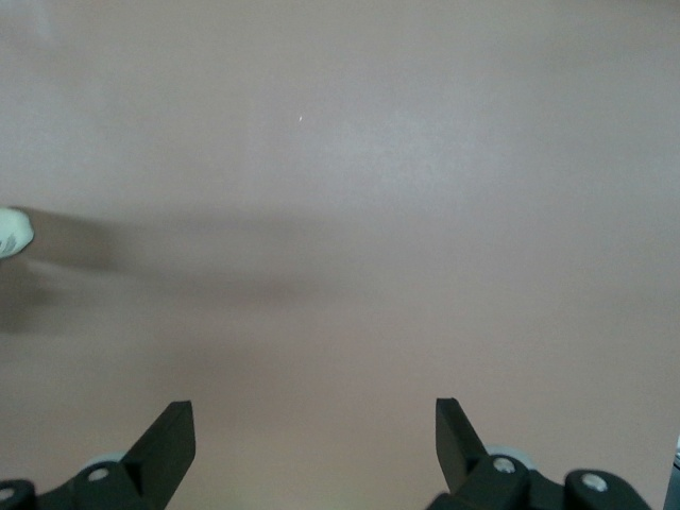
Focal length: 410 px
Let me know the depth of the point at (55, 32). (Unit: cm) Roughly 56.0 centimetres
Quick one: depth of the point at (71, 299)? (Unit: cm) Roughly 62.9 centimetres
What's the distance from my viewpoint to the point at (663, 334)? (Unit: cm) Roughly 67.1 centimetres
